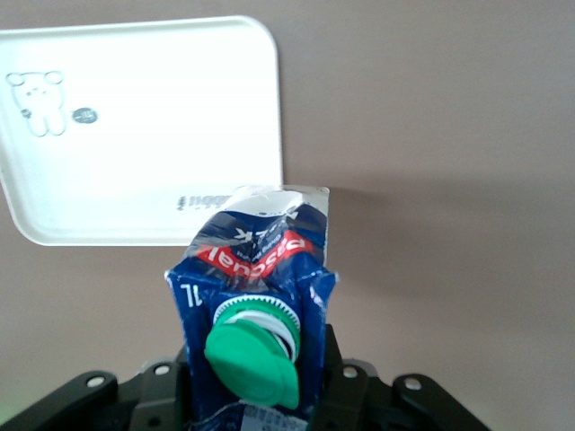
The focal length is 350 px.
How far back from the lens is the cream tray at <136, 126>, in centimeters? 35.6 cm.
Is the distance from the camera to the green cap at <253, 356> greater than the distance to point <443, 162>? No.
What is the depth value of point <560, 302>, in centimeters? 37.7 cm.
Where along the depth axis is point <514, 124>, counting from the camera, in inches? 12.8 in.
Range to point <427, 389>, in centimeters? 10.4 cm.
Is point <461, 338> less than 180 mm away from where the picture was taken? No.
